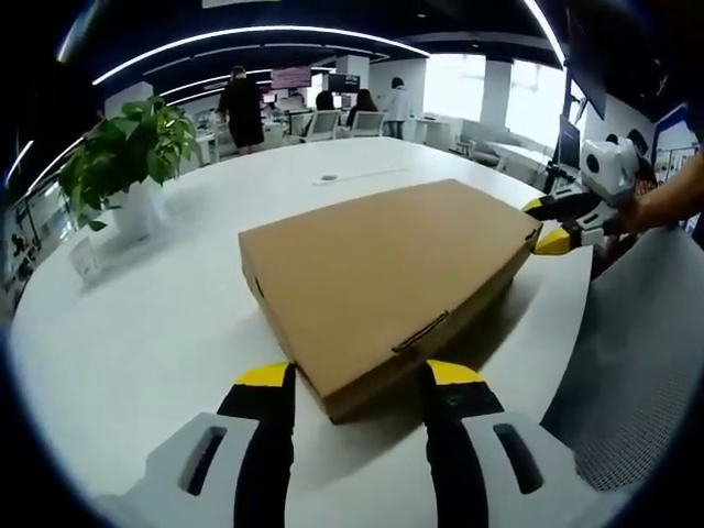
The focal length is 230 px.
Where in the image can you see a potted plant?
(121, 154)

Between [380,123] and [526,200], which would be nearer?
[526,200]

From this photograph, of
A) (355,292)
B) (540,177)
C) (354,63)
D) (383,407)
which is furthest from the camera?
(354,63)

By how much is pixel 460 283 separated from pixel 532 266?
0.906 ft

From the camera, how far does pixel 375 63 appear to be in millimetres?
5093

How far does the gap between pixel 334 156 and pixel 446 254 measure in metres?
0.73

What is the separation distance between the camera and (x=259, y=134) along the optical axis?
7.545ft

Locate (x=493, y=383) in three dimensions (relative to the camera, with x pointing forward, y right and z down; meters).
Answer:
(0.169, 0.123, 0.112)

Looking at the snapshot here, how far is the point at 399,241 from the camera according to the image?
0.548 feet

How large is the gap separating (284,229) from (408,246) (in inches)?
3.72

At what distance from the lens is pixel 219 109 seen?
1.94 m

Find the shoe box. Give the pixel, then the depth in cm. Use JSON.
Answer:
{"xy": [385, 281], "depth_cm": 13.5}

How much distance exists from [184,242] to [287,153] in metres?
0.65

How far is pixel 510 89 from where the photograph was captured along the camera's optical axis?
299.2cm

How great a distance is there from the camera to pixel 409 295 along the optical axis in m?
0.13

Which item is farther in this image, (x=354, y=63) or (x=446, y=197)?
(x=354, y=63)

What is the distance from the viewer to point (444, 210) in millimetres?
211

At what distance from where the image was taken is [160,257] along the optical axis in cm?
29.7

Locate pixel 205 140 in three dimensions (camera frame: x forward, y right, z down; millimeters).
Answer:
(2194, -1999, -1569)
